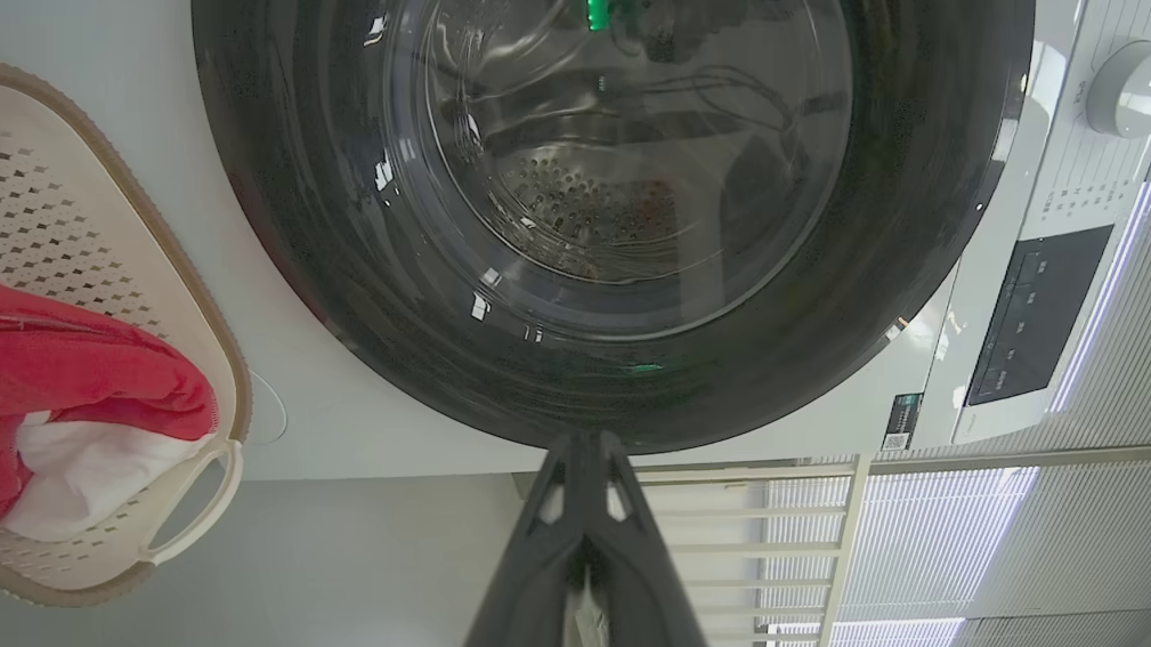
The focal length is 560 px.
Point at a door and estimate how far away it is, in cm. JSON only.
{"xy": [330, 236], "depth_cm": 38.3}
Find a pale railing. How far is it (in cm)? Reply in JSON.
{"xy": [842, 544], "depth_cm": 204.5}
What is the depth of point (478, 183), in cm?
43.2
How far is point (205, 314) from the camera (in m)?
0.434
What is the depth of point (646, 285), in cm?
45.4
